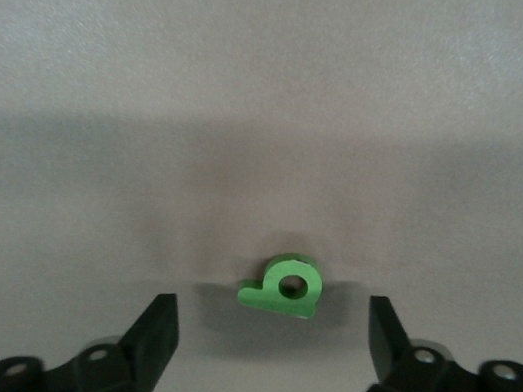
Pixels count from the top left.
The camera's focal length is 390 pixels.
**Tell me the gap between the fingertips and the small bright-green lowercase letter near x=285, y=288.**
17 millimetres.

